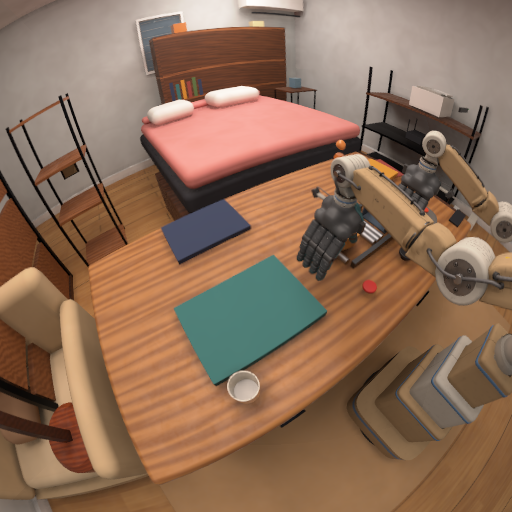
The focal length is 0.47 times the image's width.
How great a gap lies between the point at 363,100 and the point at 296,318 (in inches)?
134.04

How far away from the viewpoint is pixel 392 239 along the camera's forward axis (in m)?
0.836

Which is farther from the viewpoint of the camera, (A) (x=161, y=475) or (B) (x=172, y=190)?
(B) (x=172, y=190)

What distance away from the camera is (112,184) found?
291.5 cm

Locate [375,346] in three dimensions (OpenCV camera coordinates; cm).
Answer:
(33.4, 25.3, 58.4)

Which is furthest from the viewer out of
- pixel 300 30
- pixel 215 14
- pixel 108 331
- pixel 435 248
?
pixel 300 30

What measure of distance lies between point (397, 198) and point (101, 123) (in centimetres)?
341.6

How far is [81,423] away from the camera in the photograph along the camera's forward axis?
55.6 cm

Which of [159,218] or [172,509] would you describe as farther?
[159,218]

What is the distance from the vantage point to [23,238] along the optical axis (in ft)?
3.762

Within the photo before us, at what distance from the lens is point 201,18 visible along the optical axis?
2037 millimetres

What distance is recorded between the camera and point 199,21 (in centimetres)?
206.0

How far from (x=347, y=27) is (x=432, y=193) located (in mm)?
3362

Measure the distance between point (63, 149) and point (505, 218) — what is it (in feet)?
12.858

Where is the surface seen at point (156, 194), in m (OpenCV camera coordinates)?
(-1.158, -0.716, 2.578)

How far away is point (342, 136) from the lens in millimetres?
1824

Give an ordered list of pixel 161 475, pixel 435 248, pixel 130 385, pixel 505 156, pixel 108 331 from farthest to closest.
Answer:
pixel 505 156, pixel 108 331, pixel 130 385, pixel 161 475, pixel 435 248

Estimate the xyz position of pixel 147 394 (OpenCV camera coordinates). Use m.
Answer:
(-0.288, 0.368, 0.521)

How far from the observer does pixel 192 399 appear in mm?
517

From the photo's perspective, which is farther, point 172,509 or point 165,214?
point 165,214

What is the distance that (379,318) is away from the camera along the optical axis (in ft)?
2.071

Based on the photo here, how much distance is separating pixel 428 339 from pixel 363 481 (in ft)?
3.233

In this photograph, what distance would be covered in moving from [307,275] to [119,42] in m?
3.383
